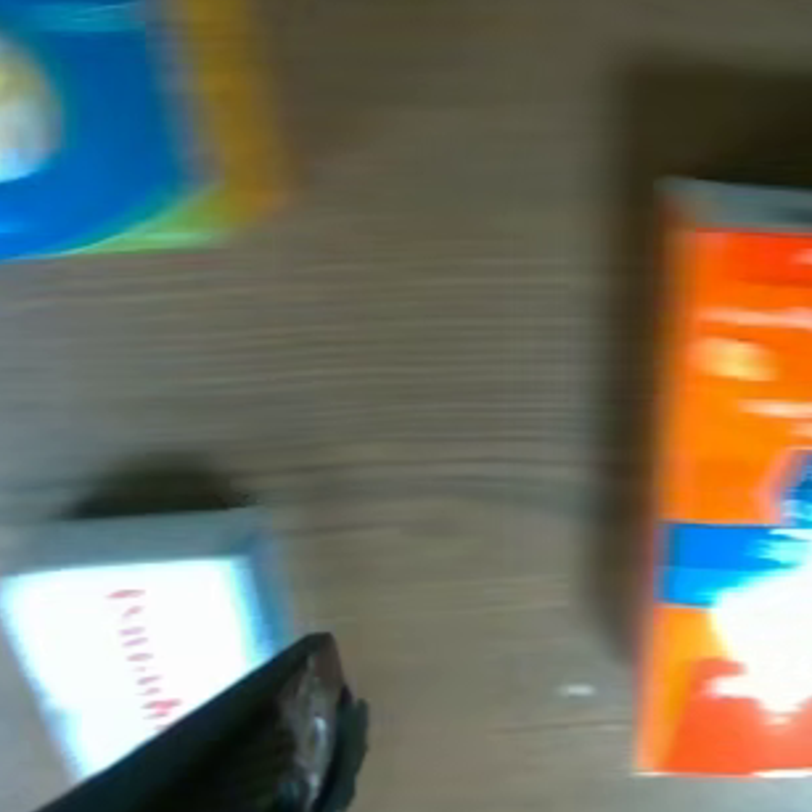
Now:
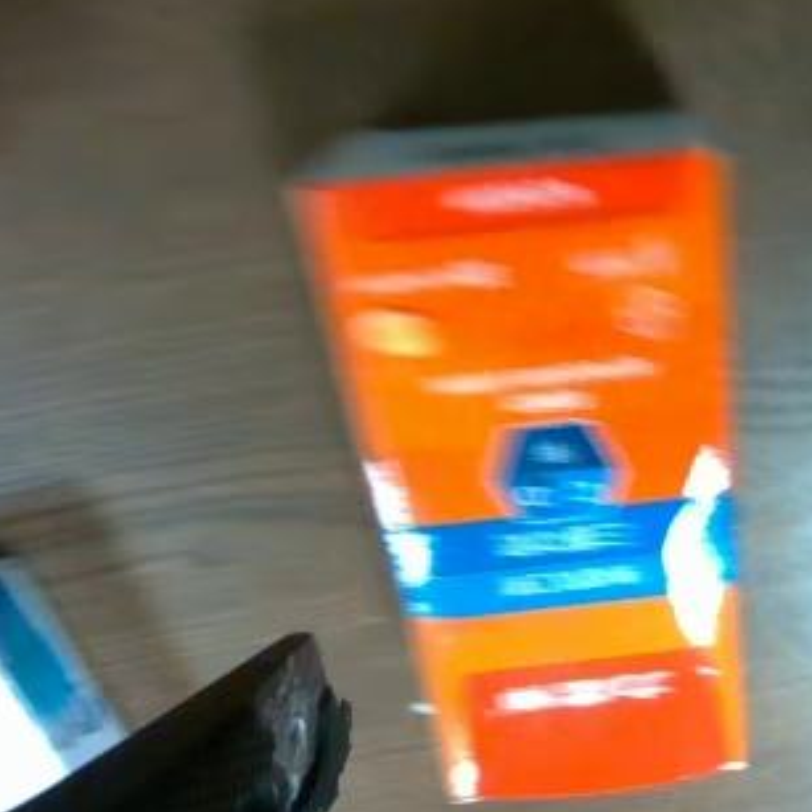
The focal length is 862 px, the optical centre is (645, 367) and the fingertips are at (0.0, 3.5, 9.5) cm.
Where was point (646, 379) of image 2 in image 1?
out of view
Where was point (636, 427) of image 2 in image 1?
out of view
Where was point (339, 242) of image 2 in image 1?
[711, 278]
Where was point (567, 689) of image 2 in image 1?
[771, 680]
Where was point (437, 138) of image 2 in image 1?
[781, 199]
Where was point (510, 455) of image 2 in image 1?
[792, 472]
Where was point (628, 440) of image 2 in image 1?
out of view
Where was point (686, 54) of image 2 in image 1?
out of view
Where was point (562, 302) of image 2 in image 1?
out of view
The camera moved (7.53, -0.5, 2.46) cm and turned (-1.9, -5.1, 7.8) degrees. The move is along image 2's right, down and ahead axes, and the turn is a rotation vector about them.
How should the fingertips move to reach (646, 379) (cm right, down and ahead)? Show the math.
Same point in image 1: out of view, so can't triangulate
Estimated depth ≈ 15.3 cm
Right of the camera = (x - centre x) * depth / focal length = (646 - 645) * 15.3 / 862 = 0.0 cm
Down from the camera = (y - centre y) * depth / focal length = (379 - 367) * 15.3 / 862 = 0.2 cm
Offset = (right, down, depth) - fingertips = (0.0, 0.2, 15.3) - (0.0, 3.5, 9.5) = (0.0, -3.3, 5.8) cm
Between the fingers? no
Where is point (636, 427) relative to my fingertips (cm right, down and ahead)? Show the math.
Same point in image 1: out of view, so can't triangulate
Estimated depth ≈ 15.6 cm
Right of the camera = (x - centre x) * depth / focal length = (636 - 645) * 15.6 / 862 = -0.2 cm
Down from the camera = (y - centre y) * depth / focal length = (427 - 367) * 15.6 / 862 = 1.1 cm
Offset = (right, down, depth) - fingertips = (-0.2, 1.1, 15.6) - (0.0, 3.5, 9.5) = (-0.2, -2.4, 6.1) cm
Between the fingers? no
